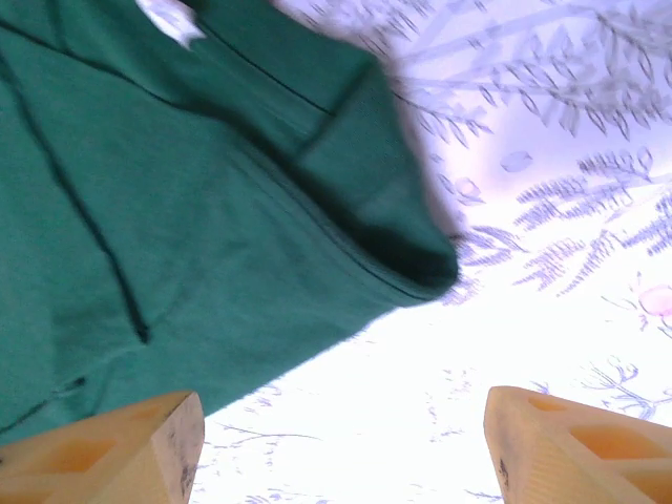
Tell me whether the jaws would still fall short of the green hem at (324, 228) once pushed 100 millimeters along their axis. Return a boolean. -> False
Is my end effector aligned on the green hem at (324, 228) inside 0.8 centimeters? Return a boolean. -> False
